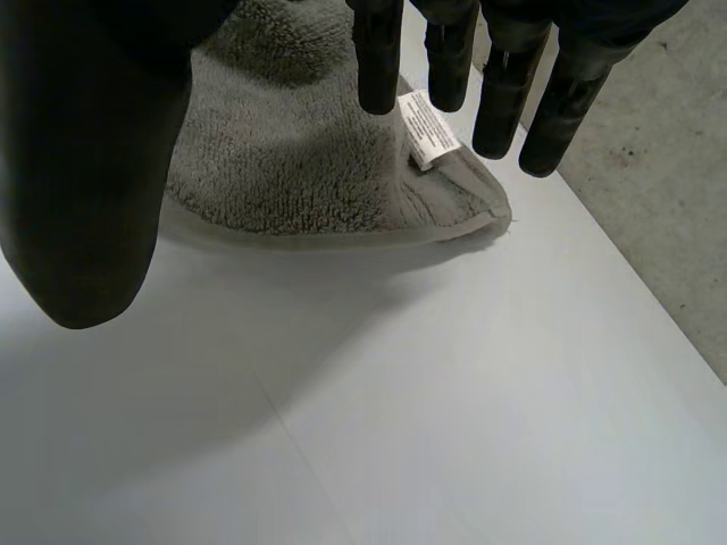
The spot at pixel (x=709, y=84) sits 0.477 m from the camera.
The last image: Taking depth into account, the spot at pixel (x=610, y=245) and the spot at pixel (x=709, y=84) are 0.196 m apart.
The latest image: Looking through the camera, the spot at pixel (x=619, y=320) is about 0.432 m away.
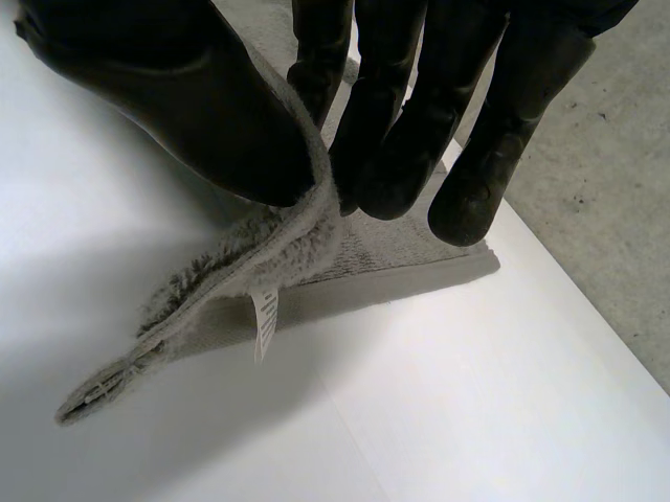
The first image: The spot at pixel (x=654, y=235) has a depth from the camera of 0.538 m.
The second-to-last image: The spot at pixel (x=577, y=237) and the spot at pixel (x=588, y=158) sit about 0.138 m from each other.
